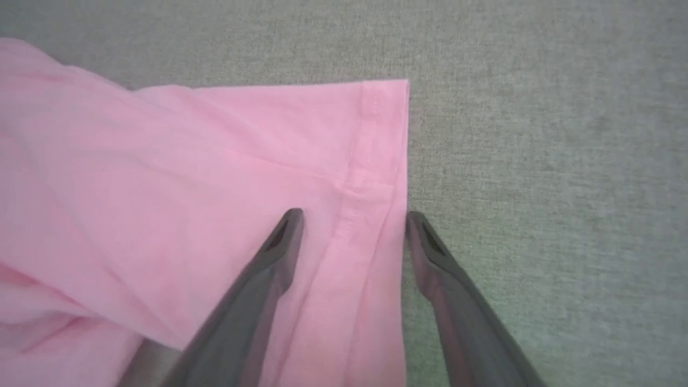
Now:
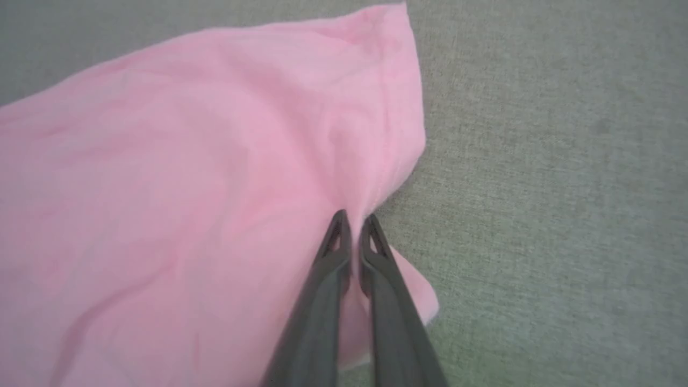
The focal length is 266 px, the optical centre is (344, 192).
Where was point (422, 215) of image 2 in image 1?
[322, 54]
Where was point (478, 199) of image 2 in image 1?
[372, 30]
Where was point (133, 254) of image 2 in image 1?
[75, 135]
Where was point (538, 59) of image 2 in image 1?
out of view
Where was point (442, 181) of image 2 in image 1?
[339, 24]
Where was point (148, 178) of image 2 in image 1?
[84, 76]
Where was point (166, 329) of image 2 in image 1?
[105, 187]
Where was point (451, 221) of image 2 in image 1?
[348, 53]
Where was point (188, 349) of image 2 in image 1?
[123, 197]
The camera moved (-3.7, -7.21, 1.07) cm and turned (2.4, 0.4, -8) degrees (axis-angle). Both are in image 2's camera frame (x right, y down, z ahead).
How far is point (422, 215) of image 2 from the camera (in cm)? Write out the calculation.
Match in image 1: (322, 54)
Lens distortion: small
Corrected for the turn = (322, 54) rotated by (-2.4, -0.4, 8) degrees = (339, 66)
Shift in y = 66 − 215 = -149 px
Pixels from centre = 66 − 192 = -126 px
Depth = (focal length × move down − pixels from centre × move ahead) / shift = (266 × (-7.21) − (-126) × 1.07) / (-149) = (-1917.86 − (-134.82)) / (-149) = -1783.04 / (-149) = 12.0 cm
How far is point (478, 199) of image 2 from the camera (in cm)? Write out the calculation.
Match in image 1: (372, 30)
Lens distortion: small
Corrected for the turn = (372, 30) rotated by (-2.4, -0.4, 8) degrees = (390, 50)
Shift in y = 50 − 199 = -149 px
Pixels from centre = 50 − 192 = -142 px
Depth = (focal length × move down − pixels from centre × move ahead) / shift = (266 × (-7.21) − (-142) × 1.07) / (-149) = (-1917.86 − (-151.94)) / (-149) = -1765.92 / (-149) = 11.9 cm
